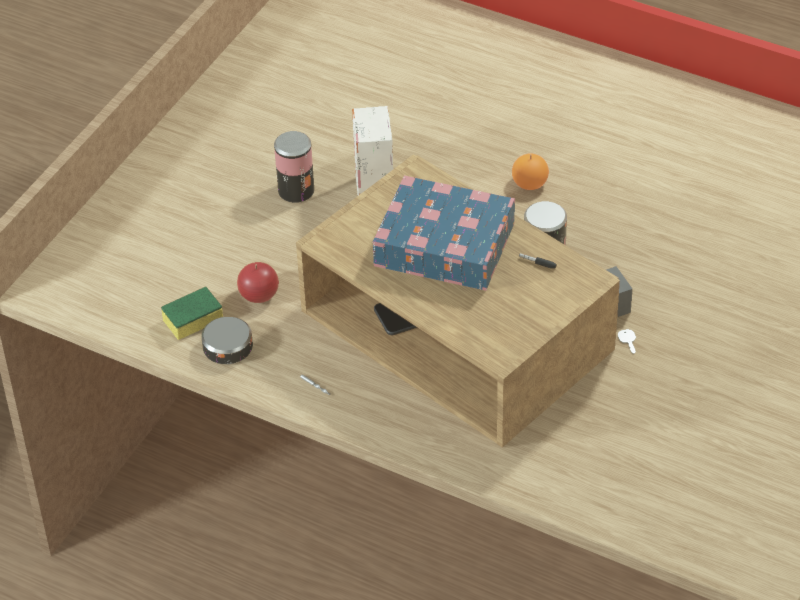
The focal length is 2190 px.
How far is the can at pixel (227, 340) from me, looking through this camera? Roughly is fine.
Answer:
approximately 367 centimeters
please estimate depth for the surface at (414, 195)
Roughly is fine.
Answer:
approximately 363 centimeters
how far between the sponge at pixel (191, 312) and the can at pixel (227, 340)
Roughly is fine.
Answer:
approximately 9 centimeters
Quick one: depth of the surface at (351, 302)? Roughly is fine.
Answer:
approximately 376 centimeters
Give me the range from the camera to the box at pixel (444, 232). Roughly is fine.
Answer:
approximately 357 centimeters
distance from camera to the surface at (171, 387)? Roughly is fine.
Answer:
approximately 455 centimeters
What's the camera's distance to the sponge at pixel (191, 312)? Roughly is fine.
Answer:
approximately 372 centimeters
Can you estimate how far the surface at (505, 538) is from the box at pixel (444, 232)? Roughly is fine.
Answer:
approximately 95 centimeters
